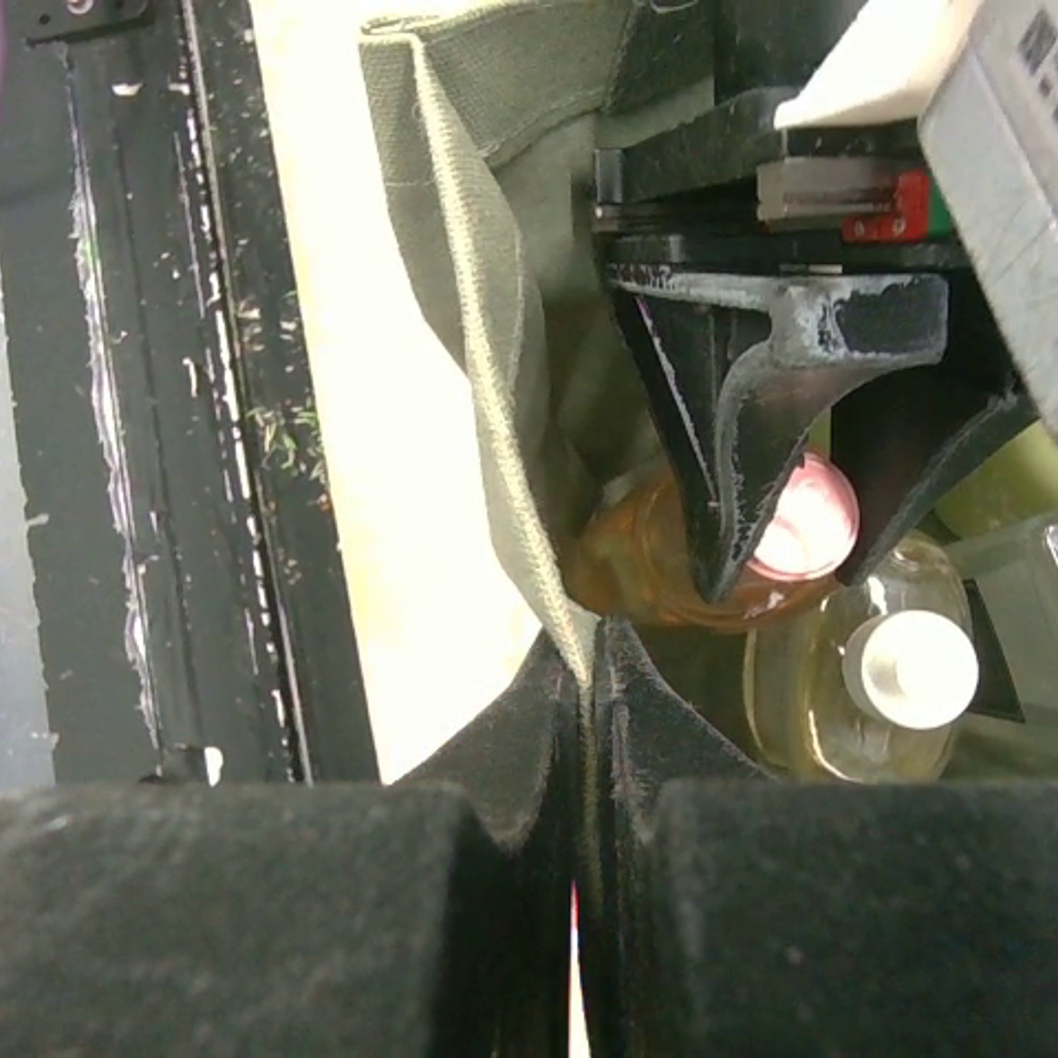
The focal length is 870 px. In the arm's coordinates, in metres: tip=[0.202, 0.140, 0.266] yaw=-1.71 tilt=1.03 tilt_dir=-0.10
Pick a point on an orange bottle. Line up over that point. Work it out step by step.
Orange bottle: at (792, 571)
Spot straight below the gripper: (632, 650)
Offset right in the image: about 0.045 m
Offset up in the image: about 0.015 m
Image right, in the arm's axes = (cos(yaw), sin(yaw)) = (cos(-1.71), sin(-1.71)) = (-0.139, -0.990)
Image up, in the arm's axes = (-sin(yaw), cos(yaw)) = (0.990, -0.139)
Move = offset right * image right + offset up * image up = 0.045 * (-0.139, -0.990) + 0.015 * (0.990, -0.139) = (0.009, -0.047) m
Target = tip + move = (0.202, 0.140) + (0.009, -0.047) = (0.211, 0.093) m
Length of the move = sqrt(0.009^2 + (-0.047)^2) = 0.048 m
Lined up before the move (within 0.02 m)? 0.048 >= 0.02, so no
